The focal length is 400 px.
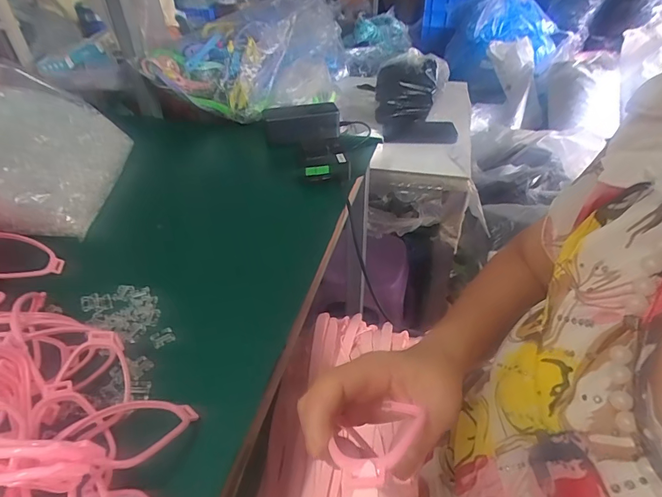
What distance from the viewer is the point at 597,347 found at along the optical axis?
21.9 cm

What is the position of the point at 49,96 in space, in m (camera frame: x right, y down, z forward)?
(-0.480, -0.259, 0.686)

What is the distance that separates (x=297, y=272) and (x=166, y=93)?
451 mm

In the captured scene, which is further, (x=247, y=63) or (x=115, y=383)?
(x=247, y=63)

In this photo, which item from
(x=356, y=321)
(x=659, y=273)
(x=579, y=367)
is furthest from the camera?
(x=356, y=321)

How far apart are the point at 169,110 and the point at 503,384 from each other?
0.792 metres

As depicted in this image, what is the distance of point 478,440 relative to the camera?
0.316m

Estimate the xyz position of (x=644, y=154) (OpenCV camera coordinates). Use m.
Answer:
(0.173, -0.052, 0.221)

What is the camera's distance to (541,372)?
0.846 feet

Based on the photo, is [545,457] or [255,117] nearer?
[545,457]

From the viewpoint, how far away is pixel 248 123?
779 millimetres

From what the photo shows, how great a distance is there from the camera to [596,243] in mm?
240

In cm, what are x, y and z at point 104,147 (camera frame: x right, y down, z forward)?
(-36.2, -16.1, 64.3)

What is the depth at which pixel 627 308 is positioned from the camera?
0.206 meters

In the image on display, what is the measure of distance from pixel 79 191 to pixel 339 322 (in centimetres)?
39.3

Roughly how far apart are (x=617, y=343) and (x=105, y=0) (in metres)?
0.799

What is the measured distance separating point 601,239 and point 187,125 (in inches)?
30.25

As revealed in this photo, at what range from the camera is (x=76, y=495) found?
0.771 feet

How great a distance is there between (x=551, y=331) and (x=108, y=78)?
0.879 meters

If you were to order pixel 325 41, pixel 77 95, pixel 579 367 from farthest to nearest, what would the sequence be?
pixel 325 41
pixel 77 95
pixel 579 367

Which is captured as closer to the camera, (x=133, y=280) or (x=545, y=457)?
(x=545, y=457)

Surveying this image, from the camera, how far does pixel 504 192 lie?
103.7 centimetres

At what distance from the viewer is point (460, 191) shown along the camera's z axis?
77.3 cm
